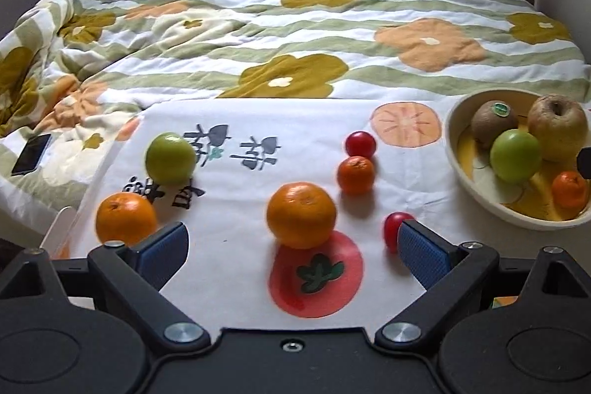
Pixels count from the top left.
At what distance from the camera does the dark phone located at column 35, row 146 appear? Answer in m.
0.766 m.

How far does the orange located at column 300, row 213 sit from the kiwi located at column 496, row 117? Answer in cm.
22.6 cm.

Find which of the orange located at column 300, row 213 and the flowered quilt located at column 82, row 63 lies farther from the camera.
The flowered quilt.

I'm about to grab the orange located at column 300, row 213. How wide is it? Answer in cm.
5.6 cm.

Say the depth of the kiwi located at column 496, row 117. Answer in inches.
13.4 in.

